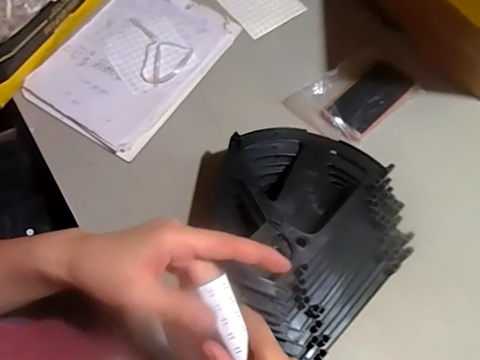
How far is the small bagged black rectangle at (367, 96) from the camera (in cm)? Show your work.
Endpoints: (336, 130), (399, 71)
Real span ≈ 13.7 cm
Apparent span = √((399 − 336)² + (130 − 71)²) = 86 px
Focal length ≈ 420 px
Depth = focal length × real span ÷ apparent span = 420 × 13.7 ÷ 86 = 66.9 cm
